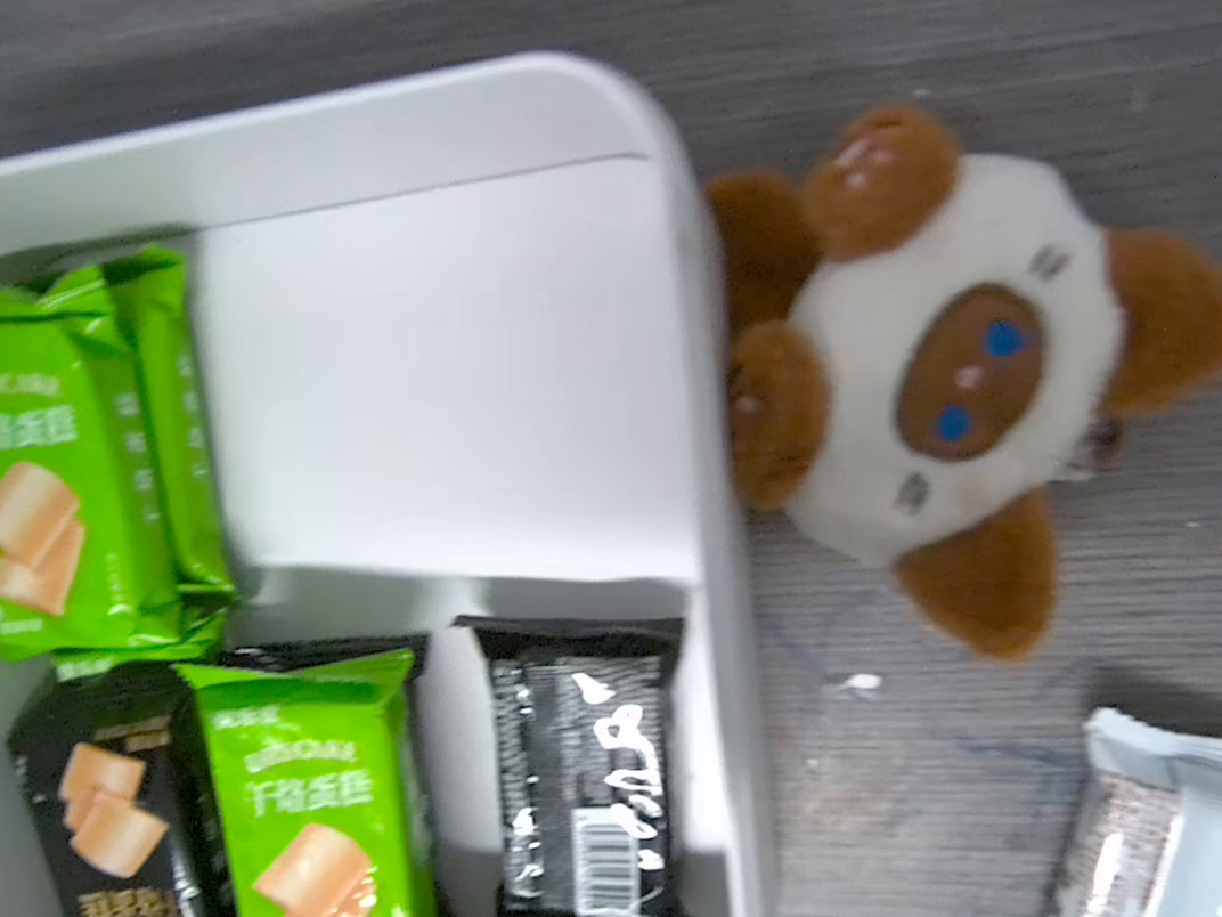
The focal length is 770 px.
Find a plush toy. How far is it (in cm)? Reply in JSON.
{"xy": [947, 326], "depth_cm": 13.3}
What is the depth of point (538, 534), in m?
0.186
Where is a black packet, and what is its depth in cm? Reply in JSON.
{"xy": [575, 673], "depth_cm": 17.4}
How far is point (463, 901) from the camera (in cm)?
20.1
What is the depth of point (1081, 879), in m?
0.172
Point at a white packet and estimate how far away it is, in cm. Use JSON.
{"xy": [1206, 826], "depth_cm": 16.0}
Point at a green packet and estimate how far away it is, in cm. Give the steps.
Position in the image: (309, 735)
Edge pixels: (224, 830), (423, 811)
Size in pixels = √((423 − 224)² + (830 − 811)²) = 200 px
Real size ≈ 4.3 cm
Distance = focal length × real size ÷ size in pixels = 770 × 4.3 ÷ 200 = 16.6 cm
